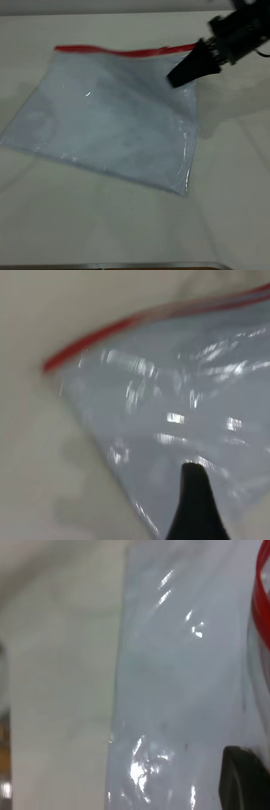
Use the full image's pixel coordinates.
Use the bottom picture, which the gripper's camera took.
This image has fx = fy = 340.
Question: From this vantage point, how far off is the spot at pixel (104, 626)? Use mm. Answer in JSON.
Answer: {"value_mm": 330}

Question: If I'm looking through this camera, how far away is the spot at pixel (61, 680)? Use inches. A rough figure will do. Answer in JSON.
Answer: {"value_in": 13}

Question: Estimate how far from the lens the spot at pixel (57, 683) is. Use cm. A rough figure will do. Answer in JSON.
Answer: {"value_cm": 34}

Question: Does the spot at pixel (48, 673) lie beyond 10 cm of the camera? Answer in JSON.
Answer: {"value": true}

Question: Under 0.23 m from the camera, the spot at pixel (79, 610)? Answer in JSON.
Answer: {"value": false}

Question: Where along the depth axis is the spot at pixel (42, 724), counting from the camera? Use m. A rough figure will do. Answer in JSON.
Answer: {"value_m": 0.33}

